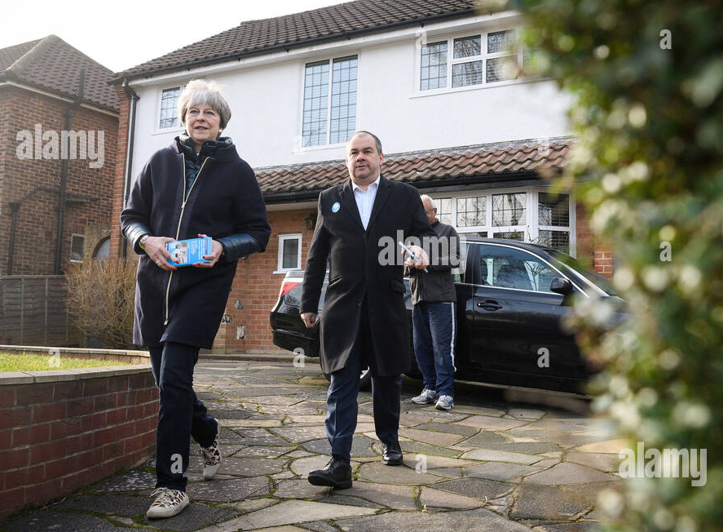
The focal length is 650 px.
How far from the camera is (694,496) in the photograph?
35.2 inches

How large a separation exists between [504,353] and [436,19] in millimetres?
9012

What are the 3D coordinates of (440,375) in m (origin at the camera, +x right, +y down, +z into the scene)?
(0.83, 1.14, 6.70)

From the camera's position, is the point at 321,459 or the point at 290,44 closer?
the point at 321,459

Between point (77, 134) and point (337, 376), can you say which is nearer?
point (337, 376)

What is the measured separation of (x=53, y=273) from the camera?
1927 cm

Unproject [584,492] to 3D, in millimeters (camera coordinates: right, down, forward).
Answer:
(1304, 1322, 3663)

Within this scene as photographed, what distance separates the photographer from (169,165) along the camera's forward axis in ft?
12.7

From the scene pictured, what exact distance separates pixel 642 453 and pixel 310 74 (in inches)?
608

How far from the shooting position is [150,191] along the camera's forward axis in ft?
12.9

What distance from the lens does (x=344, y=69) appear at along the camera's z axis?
595 inches

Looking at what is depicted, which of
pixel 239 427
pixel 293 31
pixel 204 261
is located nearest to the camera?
pixel 204 261

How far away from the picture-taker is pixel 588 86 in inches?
44.8

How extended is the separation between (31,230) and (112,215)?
7.14ft

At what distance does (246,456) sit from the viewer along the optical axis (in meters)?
4.61

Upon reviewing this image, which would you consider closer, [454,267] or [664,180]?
[664,180]

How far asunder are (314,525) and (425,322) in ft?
12.4

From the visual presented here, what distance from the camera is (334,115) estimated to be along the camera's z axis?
15.1 meters

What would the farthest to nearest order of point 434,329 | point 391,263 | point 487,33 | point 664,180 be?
point 487,33 > point 434,329 > point 391,263 > point 664,180

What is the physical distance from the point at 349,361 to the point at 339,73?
12.3 meters

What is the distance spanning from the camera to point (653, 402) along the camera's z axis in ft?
3.32

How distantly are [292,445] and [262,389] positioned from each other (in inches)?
110

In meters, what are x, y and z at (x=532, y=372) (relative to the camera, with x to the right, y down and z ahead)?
(1.75, 1.08, 6.48)
